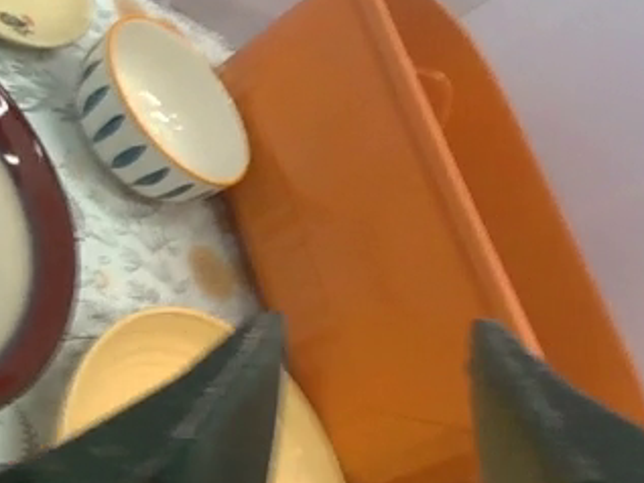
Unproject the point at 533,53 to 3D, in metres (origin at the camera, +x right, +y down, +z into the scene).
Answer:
(0.196, -0.174, 0.726)

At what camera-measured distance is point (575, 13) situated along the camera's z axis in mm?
712

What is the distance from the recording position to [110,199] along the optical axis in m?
0.457

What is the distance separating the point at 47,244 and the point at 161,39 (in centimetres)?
16.4

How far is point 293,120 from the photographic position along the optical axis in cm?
50.0

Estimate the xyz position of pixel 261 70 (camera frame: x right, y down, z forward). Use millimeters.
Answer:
(-39, -112, 525)

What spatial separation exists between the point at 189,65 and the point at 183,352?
0.182 m

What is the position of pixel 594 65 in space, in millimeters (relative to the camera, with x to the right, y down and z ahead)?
(243, -157, 693)

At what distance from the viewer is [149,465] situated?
0.082 meters

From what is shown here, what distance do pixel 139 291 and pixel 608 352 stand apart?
380mm

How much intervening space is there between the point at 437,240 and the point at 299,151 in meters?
0.114

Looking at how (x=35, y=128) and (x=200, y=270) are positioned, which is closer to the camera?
(x=35, y=128)

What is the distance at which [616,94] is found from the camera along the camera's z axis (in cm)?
67.8

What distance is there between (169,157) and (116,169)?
3.5cm

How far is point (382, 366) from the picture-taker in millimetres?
451

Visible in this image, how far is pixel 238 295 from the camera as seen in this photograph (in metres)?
0.516

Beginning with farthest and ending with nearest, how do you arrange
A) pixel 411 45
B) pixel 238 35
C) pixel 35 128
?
pixel 238 35 > pixel 411 45 > pixel 35 128

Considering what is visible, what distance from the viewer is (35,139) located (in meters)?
0.393

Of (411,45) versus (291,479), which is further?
(411,45)

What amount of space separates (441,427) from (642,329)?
0.926 feet

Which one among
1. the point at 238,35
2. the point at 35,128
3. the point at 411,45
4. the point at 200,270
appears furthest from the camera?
the point at 238,35

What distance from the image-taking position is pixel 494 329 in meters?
0.138

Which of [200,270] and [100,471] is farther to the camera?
[200,270]
